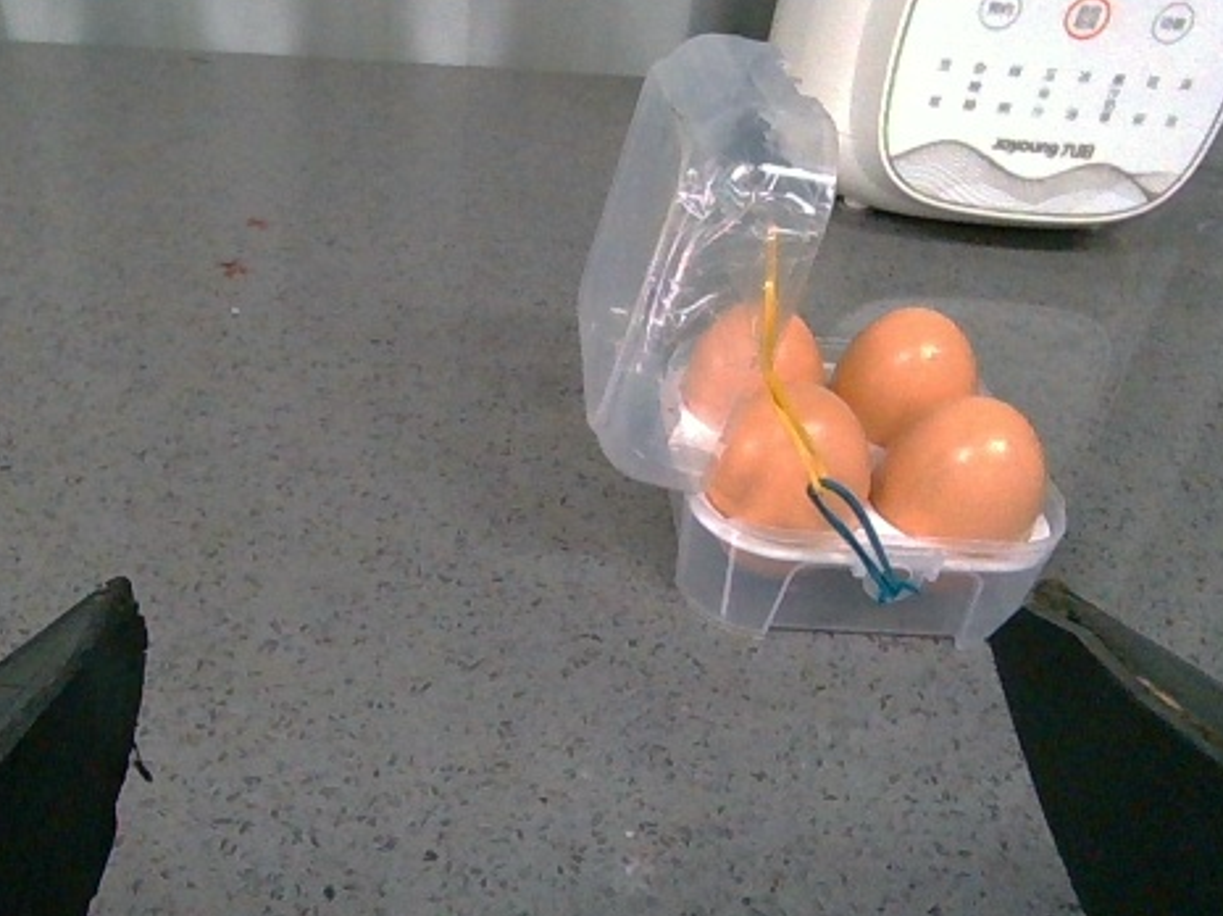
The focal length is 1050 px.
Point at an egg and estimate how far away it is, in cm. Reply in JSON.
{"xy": [961, 475], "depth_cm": 25.7}
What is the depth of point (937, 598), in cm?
26.6
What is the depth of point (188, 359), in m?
0.384
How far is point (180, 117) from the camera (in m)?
0.622
